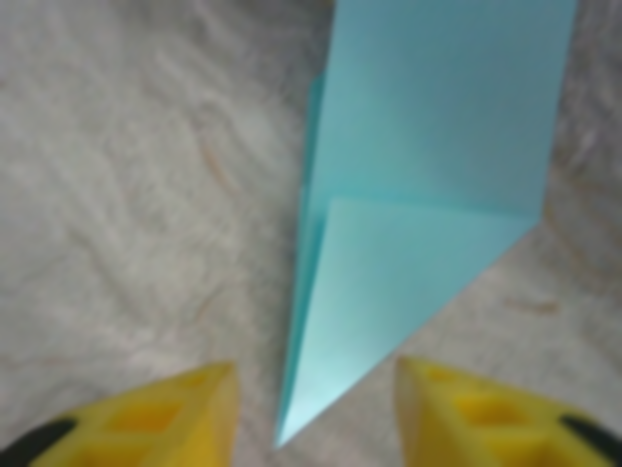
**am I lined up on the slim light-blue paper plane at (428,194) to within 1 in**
No.

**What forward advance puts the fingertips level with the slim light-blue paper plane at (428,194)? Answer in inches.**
2.4

